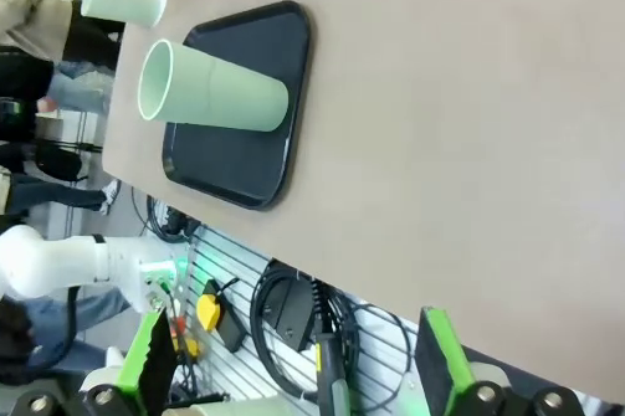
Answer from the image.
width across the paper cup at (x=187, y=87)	7.1 cm
